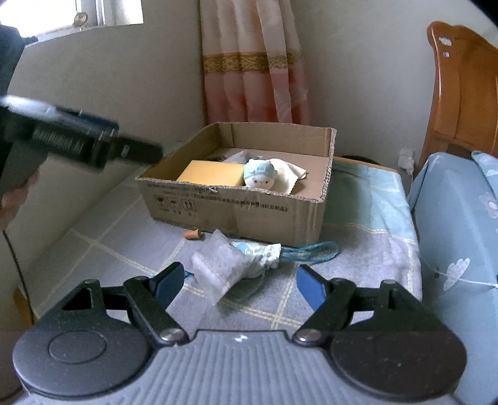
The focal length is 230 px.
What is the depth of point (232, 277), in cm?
23.6
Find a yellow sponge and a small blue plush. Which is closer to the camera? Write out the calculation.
Yellow sponge: pixel (199, 172), depth ≈ 36.4 cm
Small blue plush: pixel (260, 173), depth ≈ 32.7 cm
Depths: 32.7 < 36.4
Closer: small blue plush
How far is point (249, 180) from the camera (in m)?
0.335
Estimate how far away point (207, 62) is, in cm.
68.9
